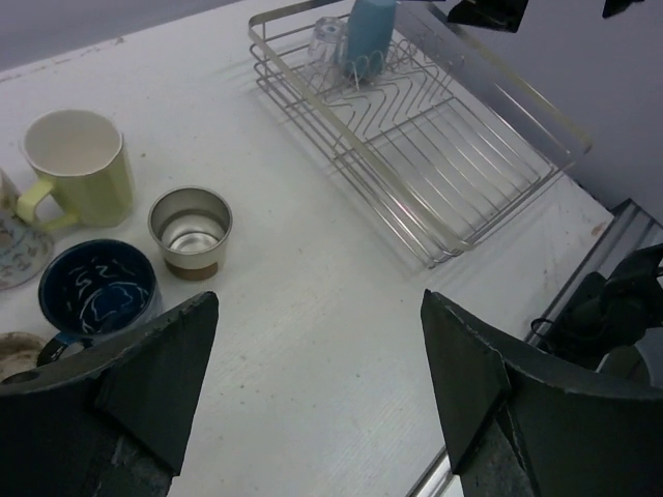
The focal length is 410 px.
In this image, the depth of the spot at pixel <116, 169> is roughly 37.9 cm.
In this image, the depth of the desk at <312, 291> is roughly 47.4 cm.
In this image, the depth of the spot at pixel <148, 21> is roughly 61.7 cm.
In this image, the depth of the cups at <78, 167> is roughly 37.6 cm.
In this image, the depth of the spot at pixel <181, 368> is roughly 12.2 cm.
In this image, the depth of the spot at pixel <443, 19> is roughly 64.1 cm.
